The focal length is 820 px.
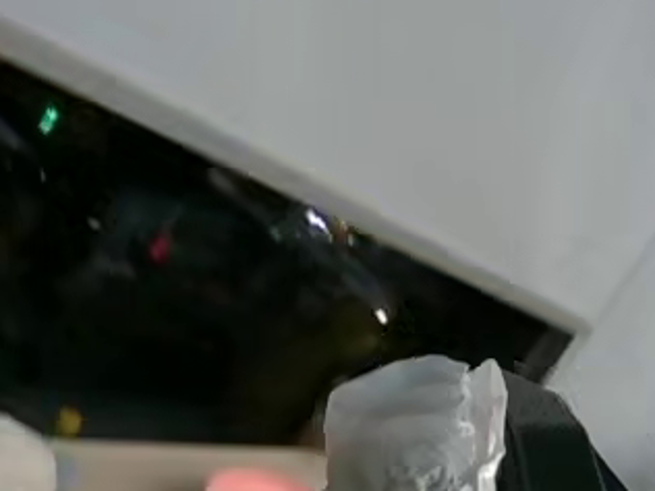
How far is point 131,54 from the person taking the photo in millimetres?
737

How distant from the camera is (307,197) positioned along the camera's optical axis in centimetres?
94.8

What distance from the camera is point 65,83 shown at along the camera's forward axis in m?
0.70

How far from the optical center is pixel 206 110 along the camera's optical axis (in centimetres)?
81.6

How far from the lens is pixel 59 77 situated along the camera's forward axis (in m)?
0.70

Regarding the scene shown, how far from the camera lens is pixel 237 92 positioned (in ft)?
2.71

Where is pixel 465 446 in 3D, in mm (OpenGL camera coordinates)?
(12, -18, -70)

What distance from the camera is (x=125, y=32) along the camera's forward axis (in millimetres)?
724

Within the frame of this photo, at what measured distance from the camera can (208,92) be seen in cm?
80.6

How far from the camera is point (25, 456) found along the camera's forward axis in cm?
50.8
